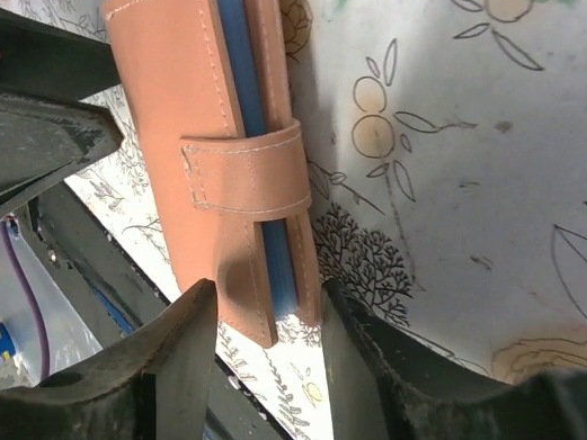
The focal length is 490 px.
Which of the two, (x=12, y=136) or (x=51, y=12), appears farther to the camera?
(x=51, y=12)

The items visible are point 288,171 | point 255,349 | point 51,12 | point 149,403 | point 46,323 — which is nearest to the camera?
point 149,403

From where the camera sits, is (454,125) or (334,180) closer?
(454,125)

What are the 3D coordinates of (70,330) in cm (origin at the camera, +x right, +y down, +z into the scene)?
(-19.0, 9.4, 40.3)

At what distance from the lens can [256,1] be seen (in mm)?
112

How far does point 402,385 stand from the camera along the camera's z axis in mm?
68

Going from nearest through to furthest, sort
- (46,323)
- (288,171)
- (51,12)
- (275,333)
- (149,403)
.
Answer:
(149,403)
(288,171)
(275,333)
(51,12)
(46,323)

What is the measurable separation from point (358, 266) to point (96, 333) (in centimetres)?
27.2

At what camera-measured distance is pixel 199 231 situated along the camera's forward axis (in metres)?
0.151

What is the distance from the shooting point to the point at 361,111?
12.1cm

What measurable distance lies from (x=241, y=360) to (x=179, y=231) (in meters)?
0.076

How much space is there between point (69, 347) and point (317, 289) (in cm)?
37.2

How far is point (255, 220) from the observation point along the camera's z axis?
0.126m

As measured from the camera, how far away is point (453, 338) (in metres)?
0.125

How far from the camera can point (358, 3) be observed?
4.40 inches

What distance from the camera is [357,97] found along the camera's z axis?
0.121 m

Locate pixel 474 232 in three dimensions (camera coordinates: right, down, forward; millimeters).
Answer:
(40, 3, 111)

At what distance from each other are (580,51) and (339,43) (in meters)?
0.053

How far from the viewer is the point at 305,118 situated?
0.135m

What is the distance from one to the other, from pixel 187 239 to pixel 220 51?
0.068 metres

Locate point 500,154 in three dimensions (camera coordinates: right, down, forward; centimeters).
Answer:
(4.2, -1.3, 10.1)

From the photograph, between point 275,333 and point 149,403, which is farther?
point 275,333
